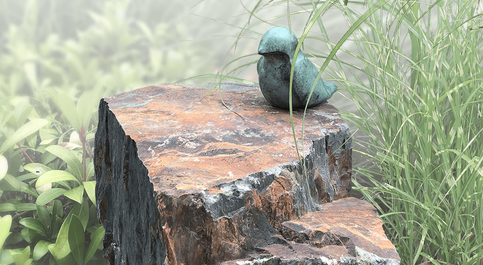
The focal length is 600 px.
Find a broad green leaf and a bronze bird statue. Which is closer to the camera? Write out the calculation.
Broad green leaf: pixel (62, 241), depth: about 119.8 cm
Bronze bird statue: pixel (280, 72), depth: about 97.1 cm
Comparison: 97.1 < 119.8
Answer: bronze bird statue
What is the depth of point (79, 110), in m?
1.332
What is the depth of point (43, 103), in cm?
162.0
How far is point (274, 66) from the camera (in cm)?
97.1
